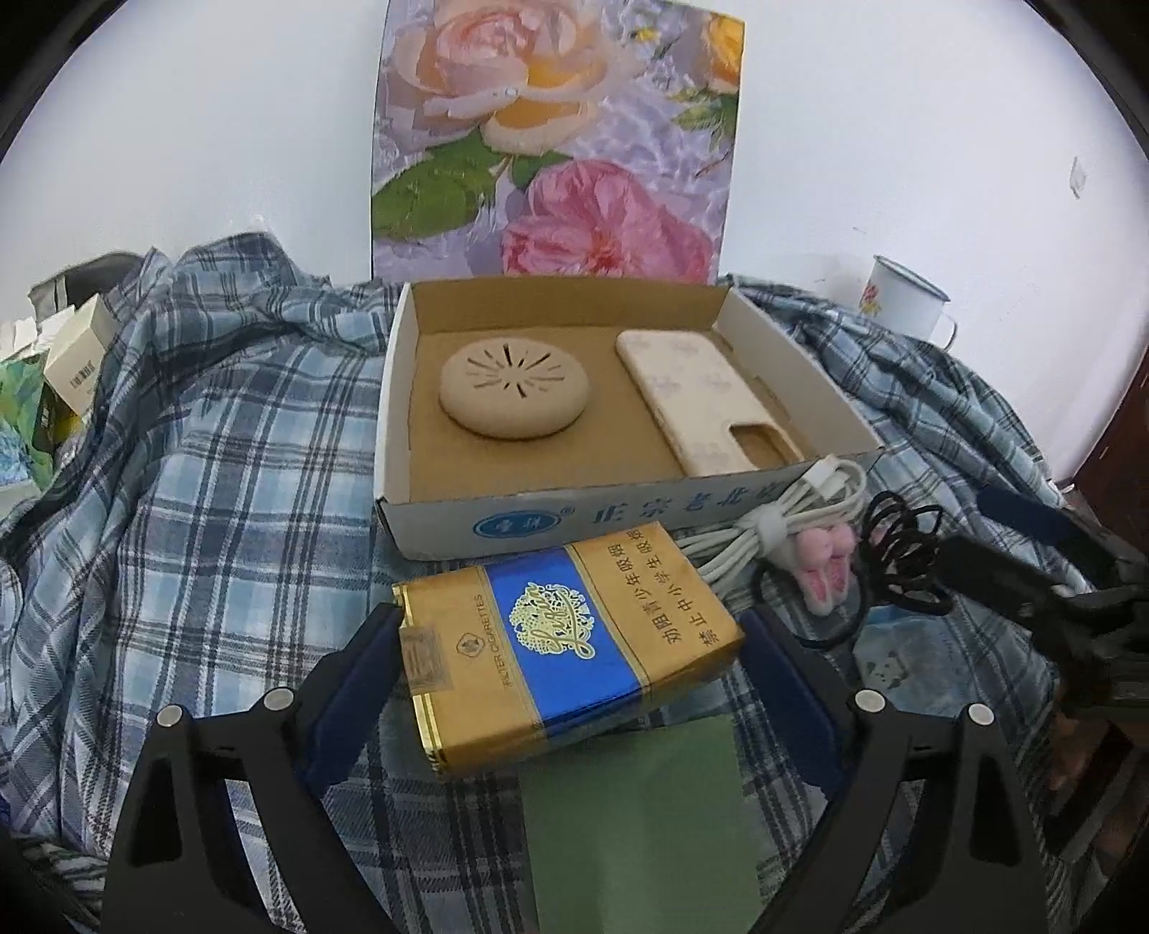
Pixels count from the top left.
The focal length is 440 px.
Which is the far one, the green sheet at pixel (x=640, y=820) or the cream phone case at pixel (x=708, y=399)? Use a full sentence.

Comparing the green sheet at pixel (x=640, y=820) with the cream phone case at pixel (x=708, y=399), the object at greater depth is the cream phone case.

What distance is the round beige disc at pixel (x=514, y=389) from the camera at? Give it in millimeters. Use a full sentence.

Measured from the camera, the round beige disc at pixel (x=514, y=389) is 215mm away.

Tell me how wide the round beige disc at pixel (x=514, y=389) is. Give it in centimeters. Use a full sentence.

A grasp on the round beige disc at pixel (x=514, y=389) requires a jaw opening of about 7.7cm.

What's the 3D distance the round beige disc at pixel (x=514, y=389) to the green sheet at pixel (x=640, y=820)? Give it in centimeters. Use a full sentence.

The 3D distance between the round beige disc at pixel (x=514, y=389) and the green sheet at pixel (x=640, y=820) comes to 19.2cm.

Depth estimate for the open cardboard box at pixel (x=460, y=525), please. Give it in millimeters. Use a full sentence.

The open cardboard box at pixel (x=460, y=525) has a depth from the camera of 147mm.

